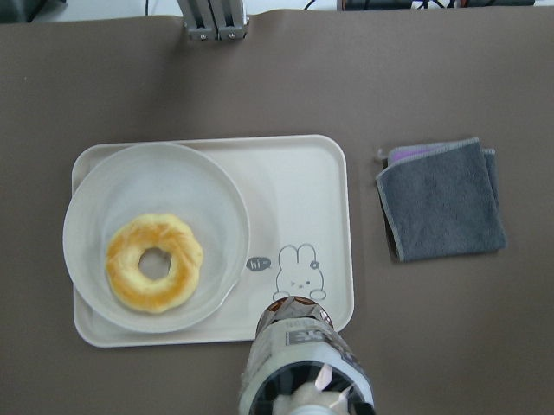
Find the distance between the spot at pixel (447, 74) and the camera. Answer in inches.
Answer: about 18.6 inches
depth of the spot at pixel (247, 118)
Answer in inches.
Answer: about 18.4 inches
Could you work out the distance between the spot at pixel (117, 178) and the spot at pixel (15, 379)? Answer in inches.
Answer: about 10.0 inches
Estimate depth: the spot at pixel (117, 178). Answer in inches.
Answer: about 17.7 inches
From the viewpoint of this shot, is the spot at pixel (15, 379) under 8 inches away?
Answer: no
